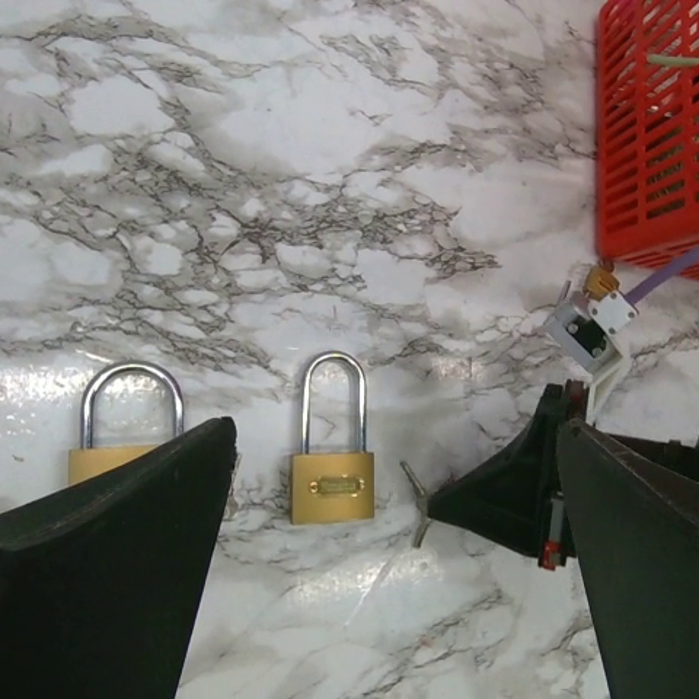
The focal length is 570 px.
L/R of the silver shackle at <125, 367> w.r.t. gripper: left
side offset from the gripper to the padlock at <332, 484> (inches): 2.0 to the left
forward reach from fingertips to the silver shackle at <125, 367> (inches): 5.2
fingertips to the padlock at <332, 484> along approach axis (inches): 3.7
